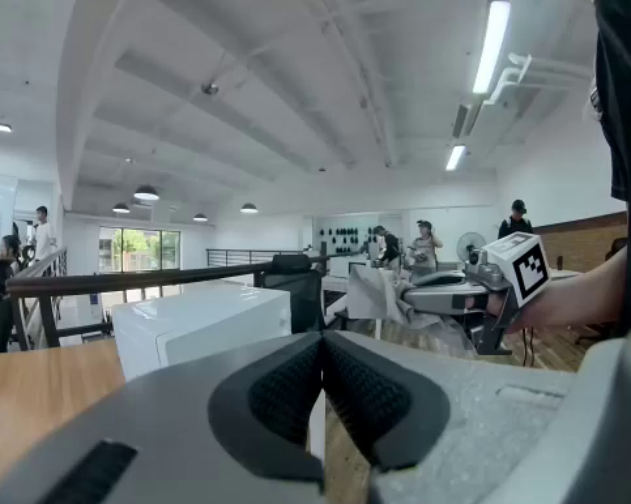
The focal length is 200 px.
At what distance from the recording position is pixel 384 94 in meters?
2.434

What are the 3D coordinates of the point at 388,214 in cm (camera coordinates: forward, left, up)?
(541.4, -211.6, 105.8)

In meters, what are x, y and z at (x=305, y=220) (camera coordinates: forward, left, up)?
(5.839, 0.317, 0.953)

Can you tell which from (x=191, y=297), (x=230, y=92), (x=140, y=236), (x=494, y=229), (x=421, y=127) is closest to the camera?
(x=191, y=297)

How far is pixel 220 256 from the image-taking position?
636.3 centimetres

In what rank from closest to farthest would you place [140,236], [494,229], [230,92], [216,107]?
[230,92] < [216,107] < [494,229] < [140,236]

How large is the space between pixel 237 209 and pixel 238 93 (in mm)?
4292

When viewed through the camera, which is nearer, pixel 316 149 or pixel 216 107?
pixel 216 107

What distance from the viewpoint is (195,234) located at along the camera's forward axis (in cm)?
626.7

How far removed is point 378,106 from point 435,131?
1.715 meters

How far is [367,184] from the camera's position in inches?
211.48

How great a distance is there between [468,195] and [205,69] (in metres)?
6.305

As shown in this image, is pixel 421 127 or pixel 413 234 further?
pixel 413 234

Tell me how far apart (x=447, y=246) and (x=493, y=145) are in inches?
108.17

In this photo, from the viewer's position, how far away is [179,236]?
6271mm

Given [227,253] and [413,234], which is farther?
[227,253]

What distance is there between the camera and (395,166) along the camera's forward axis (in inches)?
198.40

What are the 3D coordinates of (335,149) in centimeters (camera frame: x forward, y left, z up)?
(438.3, -46.4, 248.4)

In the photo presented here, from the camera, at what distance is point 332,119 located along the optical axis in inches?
131.57

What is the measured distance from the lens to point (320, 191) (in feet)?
18.947

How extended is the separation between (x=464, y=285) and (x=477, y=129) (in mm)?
4706

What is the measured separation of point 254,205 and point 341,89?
406.3 cm

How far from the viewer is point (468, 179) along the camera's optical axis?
14.179 ft
